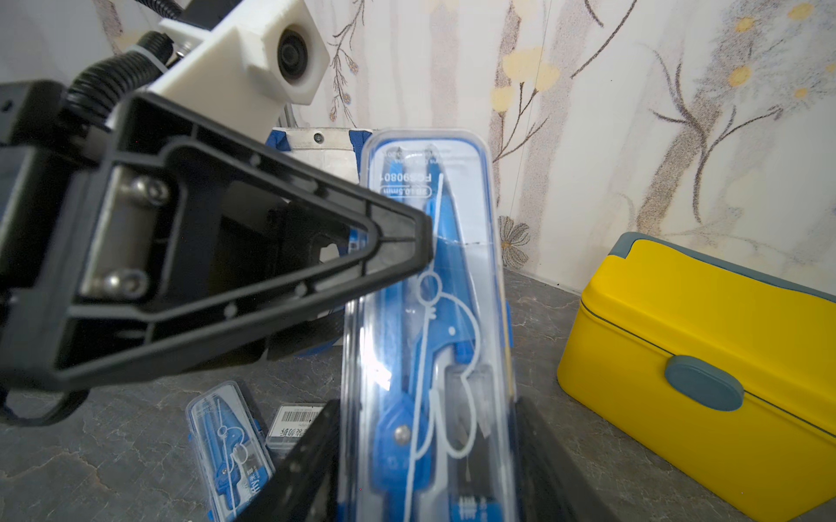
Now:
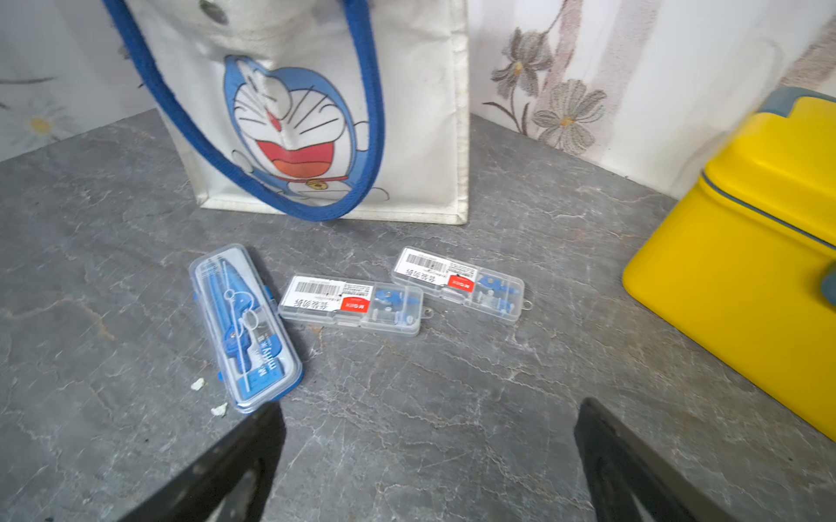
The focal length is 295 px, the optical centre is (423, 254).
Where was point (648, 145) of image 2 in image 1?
[566, 261]
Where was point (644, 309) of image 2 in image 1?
[578, 403]
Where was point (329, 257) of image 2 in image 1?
[311, 384]
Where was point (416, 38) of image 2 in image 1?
hidden
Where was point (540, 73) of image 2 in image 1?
hidden
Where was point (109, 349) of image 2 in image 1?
[101, 502]
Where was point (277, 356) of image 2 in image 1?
hidden
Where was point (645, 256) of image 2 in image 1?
[567, 359]
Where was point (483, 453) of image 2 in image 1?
out of view
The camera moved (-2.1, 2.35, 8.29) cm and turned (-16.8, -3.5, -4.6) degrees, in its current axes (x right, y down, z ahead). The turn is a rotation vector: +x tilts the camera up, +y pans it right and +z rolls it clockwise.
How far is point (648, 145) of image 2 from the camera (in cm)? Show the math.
In image 1: (566, 261)
Lens distortion: small
Without the rotation = (566, 261) rotated by (16.8, 3.5, 4.6) degrees = (597, 185)
Shift in x = 597 - 648 = -51 px
Pixels from centre = 597 - 423 = 174 px
Depth = (focal length * move right - pixels from centre * move ahead) / shift = (295 * (-2.1) - 174 * 8.29) / (-51) = (-619.5 - 1442.46) / (-51) = -2061.96 / (-51) = 40.4 cm
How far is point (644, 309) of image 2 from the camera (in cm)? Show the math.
In image 1: (578, 403)
Lens distortion: small, but non-square pixels can throw off triangulation
Estimated depth: about 28.8 cm
